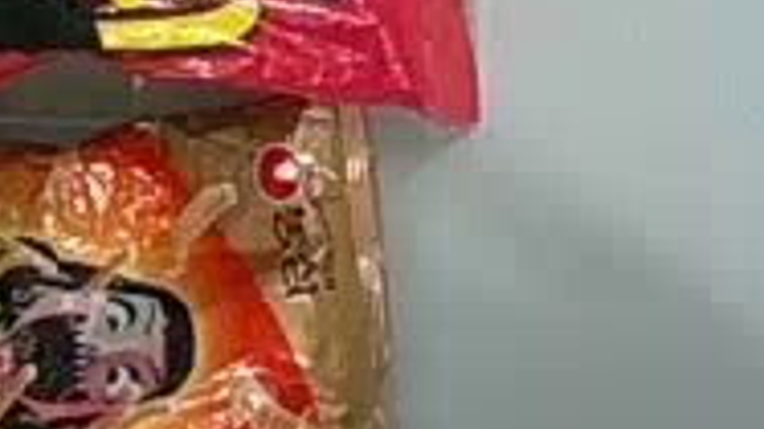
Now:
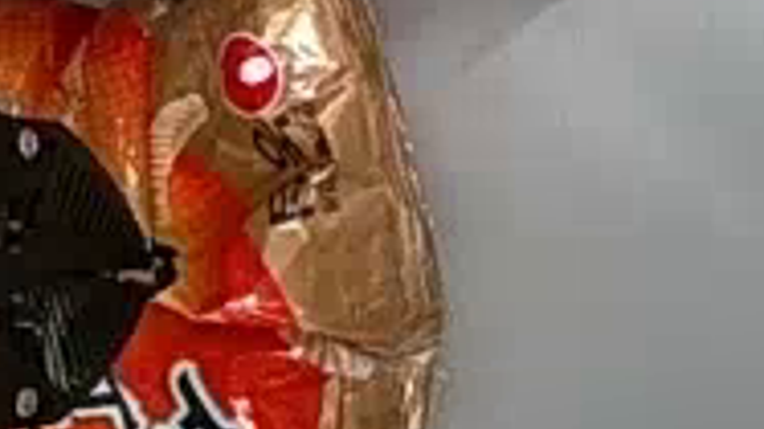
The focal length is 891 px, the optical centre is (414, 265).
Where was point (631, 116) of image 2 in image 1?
[502, 238]
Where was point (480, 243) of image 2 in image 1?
[394, 332]
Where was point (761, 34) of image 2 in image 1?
[588, 183]
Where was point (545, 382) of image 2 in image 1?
out of view
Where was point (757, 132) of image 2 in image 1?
[589, 249]
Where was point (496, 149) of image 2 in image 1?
[404, 262]
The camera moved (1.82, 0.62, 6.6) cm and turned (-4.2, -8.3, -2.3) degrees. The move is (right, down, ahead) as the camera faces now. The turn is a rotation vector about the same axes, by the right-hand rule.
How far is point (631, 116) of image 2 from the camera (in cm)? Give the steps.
In image 1: (502, 238)
Lens distortion: small
Without the rotation = (502, 238) rotated by (4.2, 8.3, 2.3) degrees = (638, 177)
Disparity in y = 177 − 116 = 61 px
Pixels from centre = 177 − 265 = -88 px
Depth = (focal length × move down − pixels from centre × move ahead) / disparity = (891 × 0.62 − (-88) × 6.6) / 61 = (552.42 − (-580.8)) / 61 = 1133.22 / 61 = 18.6 cm
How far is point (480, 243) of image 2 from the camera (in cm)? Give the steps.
In image 1: (394, 332)
Lens distortion: small
Without the rotation = (394, 332) rotated by (4.2, 8.3, 2.3) degrees = (522, 268)
Disparity in x = 522 − 480 = 42 px
Pixels from centre = 522 − 414 = 108 px
Depth = (focal length × move right − pixels from centre × move ahead) / disparity = (891 × 1.82 − 108 × 6.6) / 42 = (1621.62 − 712.8) / 42 = 908.82 / 42 = 21.6 cm
